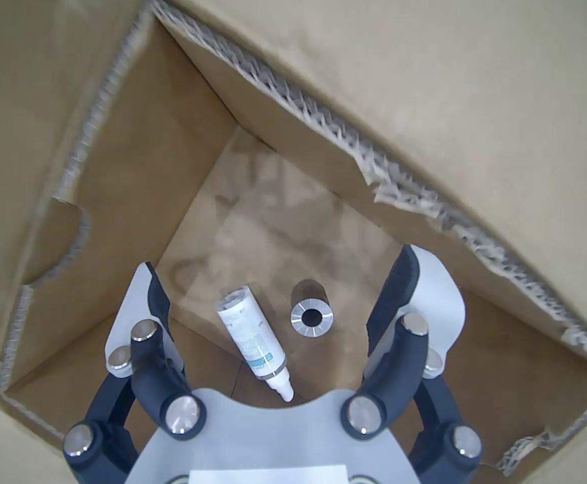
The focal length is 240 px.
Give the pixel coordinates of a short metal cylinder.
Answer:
(311, 317)

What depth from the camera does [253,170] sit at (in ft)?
0.802

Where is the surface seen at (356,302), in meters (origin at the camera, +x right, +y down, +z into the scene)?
(0.067, 0.071, 0.274)

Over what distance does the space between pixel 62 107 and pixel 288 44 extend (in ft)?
0.293

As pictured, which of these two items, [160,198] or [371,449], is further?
[160,198]

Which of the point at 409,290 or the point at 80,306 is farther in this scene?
the point at 80,306

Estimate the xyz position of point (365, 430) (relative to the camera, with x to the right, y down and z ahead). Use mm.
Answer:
(19, 50, 65)

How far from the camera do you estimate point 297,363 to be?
0.287 meters

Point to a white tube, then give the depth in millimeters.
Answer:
(250, 332), 239 millimeters

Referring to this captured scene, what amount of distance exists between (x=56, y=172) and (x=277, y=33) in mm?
105

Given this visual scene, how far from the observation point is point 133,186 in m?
0.144

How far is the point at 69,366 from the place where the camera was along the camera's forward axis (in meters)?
0.172

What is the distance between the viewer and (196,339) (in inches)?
10.58

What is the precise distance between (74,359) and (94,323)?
0.034 m

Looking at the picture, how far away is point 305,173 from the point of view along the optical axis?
0.246 metres

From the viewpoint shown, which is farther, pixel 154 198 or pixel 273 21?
pixel 154 198

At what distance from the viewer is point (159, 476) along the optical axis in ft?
0.198

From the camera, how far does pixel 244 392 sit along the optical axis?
0.253 meters

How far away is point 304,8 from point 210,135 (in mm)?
132
